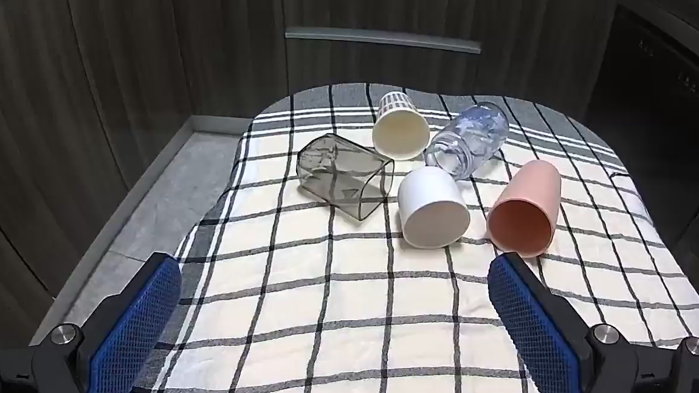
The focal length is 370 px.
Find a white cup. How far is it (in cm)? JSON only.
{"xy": [433, 209], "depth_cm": 33.4}
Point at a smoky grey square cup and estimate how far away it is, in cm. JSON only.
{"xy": [345, 175], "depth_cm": 37.7}
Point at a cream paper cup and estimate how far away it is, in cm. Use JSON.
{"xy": [400, 130], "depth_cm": 46.5}
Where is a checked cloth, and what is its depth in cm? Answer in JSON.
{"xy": [339, 345], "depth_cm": 27.8}
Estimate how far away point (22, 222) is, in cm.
57.5
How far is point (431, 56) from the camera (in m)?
1.056
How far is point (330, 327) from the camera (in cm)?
29.3
